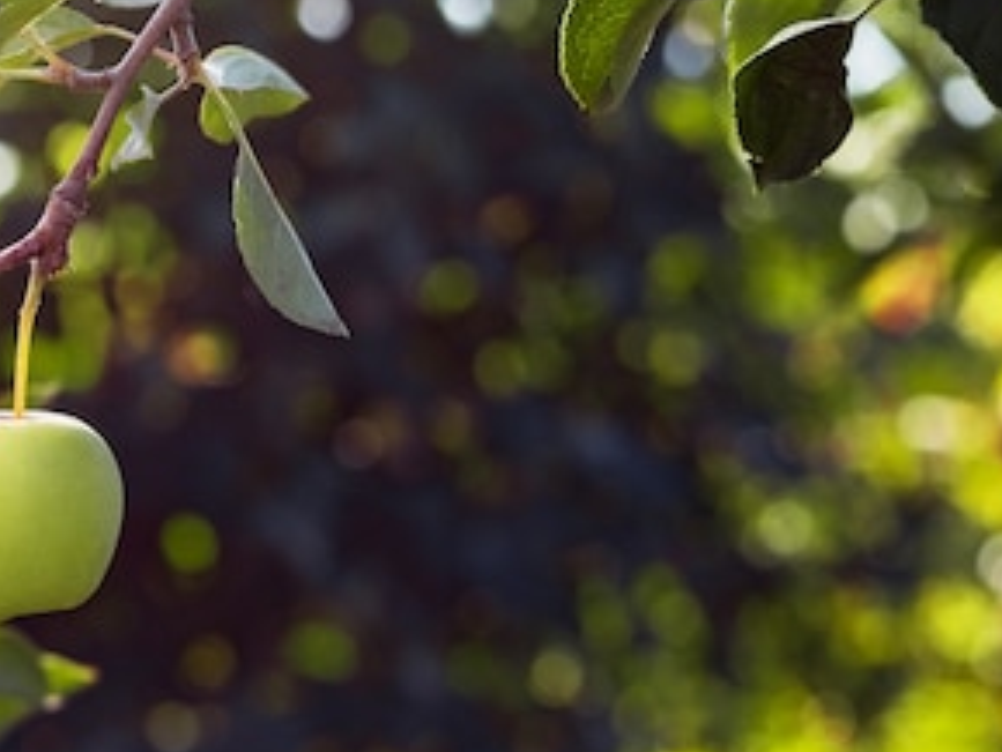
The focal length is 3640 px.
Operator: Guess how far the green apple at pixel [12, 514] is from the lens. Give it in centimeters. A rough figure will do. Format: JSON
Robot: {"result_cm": 111}
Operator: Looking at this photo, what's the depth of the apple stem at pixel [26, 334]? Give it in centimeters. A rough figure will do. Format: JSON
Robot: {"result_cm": 108}
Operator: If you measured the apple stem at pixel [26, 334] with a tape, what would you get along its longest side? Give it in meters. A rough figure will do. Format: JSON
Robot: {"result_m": 0.05}
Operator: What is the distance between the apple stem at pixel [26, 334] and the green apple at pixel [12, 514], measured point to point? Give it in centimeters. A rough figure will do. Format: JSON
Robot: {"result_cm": 6}
